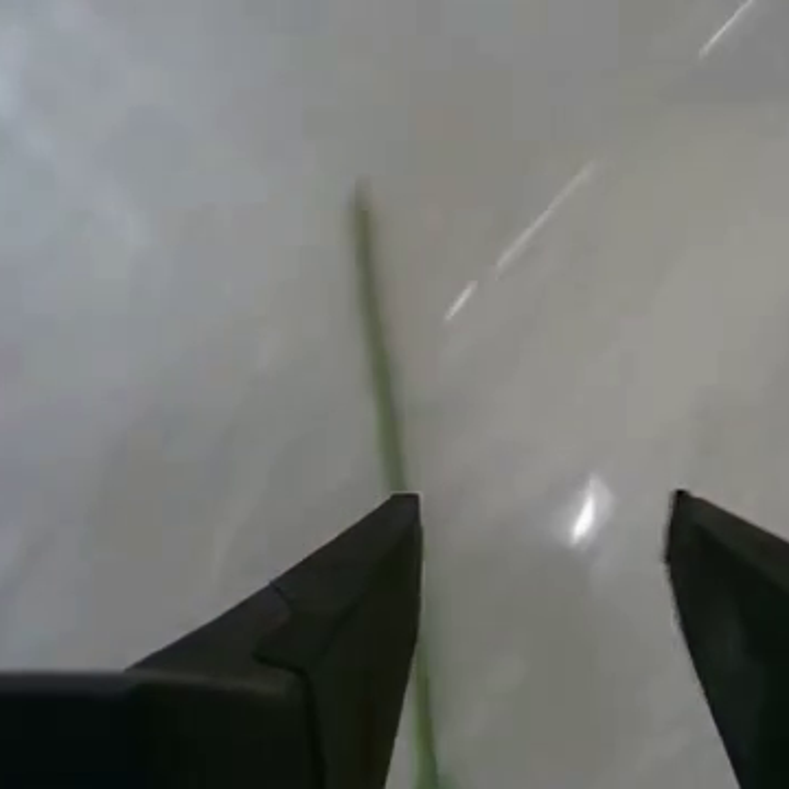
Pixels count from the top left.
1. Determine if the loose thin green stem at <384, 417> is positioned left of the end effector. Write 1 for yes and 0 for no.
1
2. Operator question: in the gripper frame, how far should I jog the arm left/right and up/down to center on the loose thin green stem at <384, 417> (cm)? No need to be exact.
left 4 cm, then down 2 cm
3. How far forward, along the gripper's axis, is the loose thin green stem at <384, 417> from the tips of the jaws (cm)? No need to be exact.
10 cm
